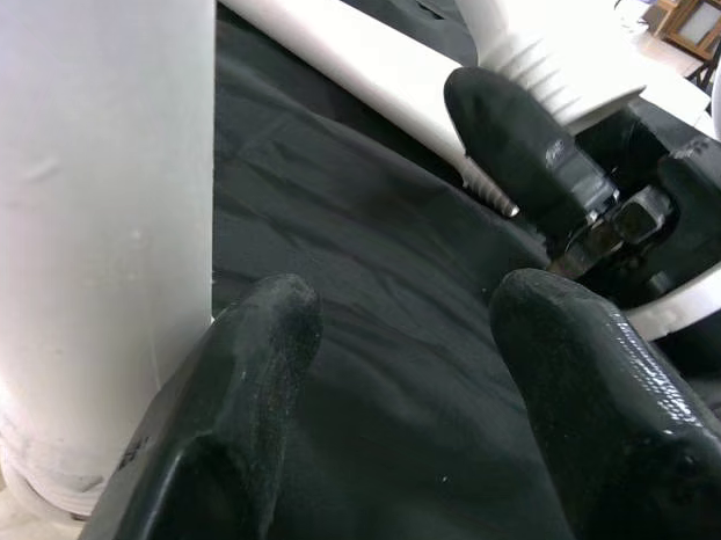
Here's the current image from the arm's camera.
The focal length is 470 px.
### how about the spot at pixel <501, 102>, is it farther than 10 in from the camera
no

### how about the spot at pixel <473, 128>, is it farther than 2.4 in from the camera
yes

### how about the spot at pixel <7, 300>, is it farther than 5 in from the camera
no

